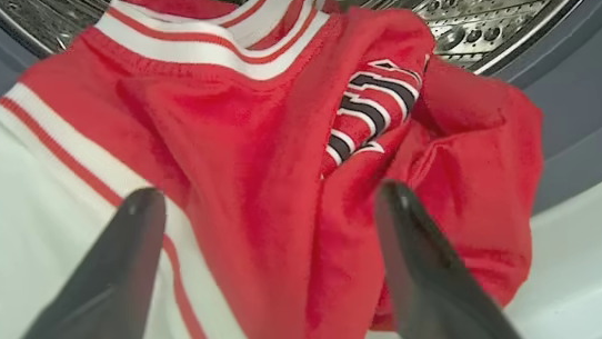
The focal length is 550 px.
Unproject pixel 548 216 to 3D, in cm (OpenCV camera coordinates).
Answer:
(9.5, 1.8, 21.5)

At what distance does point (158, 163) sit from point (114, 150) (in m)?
0.01

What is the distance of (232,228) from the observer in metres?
0.13

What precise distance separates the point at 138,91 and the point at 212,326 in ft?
0.20

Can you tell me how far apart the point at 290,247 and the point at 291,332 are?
0.02 m

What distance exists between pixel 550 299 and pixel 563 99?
0.09m

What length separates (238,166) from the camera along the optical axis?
140 millimetres

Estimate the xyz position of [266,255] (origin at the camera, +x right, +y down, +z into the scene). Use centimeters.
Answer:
(-0.9, 2.0, 13.2)

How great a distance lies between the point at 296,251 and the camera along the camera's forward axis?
13.1 cm

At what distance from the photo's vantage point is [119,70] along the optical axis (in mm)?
151

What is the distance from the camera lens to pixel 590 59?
20.2 centimetres

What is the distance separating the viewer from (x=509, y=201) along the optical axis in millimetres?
151

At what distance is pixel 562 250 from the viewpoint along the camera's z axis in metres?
0.23

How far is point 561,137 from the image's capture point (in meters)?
0.19

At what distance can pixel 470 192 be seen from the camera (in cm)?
15.1

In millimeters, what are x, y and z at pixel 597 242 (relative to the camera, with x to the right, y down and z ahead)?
(119, 29, 228)
